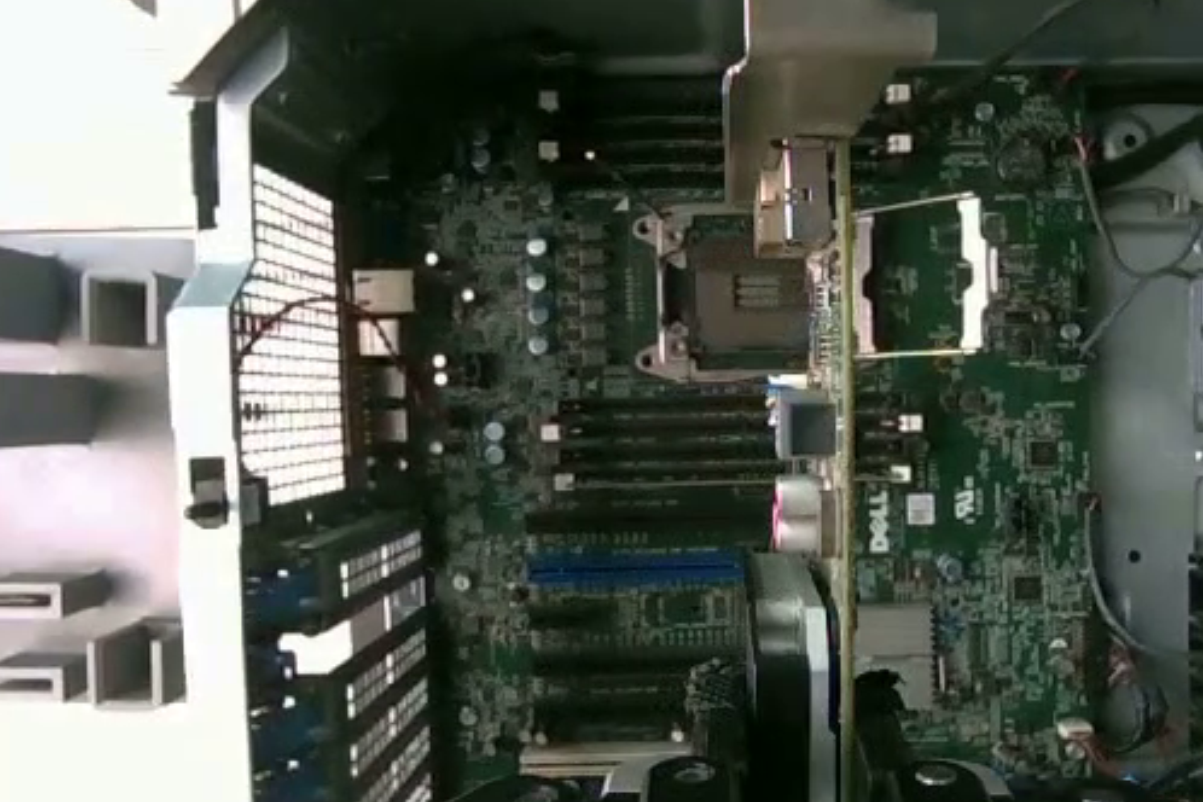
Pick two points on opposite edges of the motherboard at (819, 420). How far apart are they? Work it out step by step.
Physical size ≈ 28.8 cm
Opposite edges: (410, 429), (1084, 415)
Size in pixels = sqrt((1084 - 410)^2 + (429 - 415)^2) = 674 px
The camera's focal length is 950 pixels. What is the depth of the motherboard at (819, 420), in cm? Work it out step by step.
Depth = focal length * physical size / size in pixels = 950 * 28.8 / 674 = 40.6 cm
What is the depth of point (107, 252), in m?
0.42
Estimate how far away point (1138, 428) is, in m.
0.42
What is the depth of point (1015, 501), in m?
0.41
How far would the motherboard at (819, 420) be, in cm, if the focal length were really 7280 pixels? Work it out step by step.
Depth = focal length * physical size / size in pixels = 7280 * 28.8 / 674 = 311.1 cm
